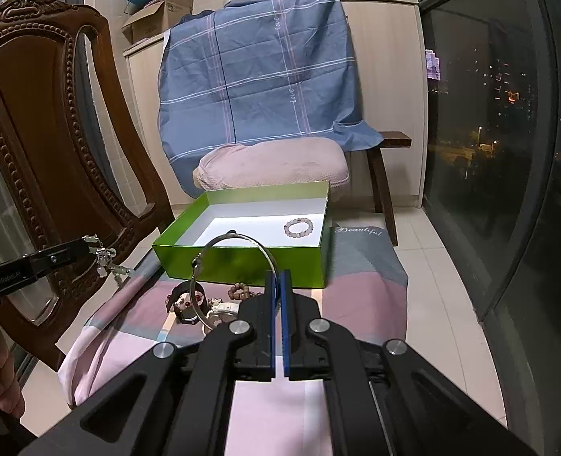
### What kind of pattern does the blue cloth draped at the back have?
It has a plaid-like pattern of thin pale lines crossing on blue.

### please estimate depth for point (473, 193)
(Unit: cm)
The distance from the camera to point (473, 193) is 73 cm.

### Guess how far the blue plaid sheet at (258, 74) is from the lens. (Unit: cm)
Relative to the camera, the blue plaid sheet at (258, 74) sits at a depth of 94 cm.

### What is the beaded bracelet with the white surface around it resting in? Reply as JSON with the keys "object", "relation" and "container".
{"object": "beaded bracelet", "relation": "in", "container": "green box"}

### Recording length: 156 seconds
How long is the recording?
The recording is 156 seconds long.

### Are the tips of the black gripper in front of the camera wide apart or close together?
Close together

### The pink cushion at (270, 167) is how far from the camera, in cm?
From where the picture was taken, the pink cushion at (270, 167) is about 56 cm away.

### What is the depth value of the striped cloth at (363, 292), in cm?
The striped cloth at (363, 292) sits 31 cm from the camera.

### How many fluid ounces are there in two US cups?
There are 16 US fluid ounces in two US cups.

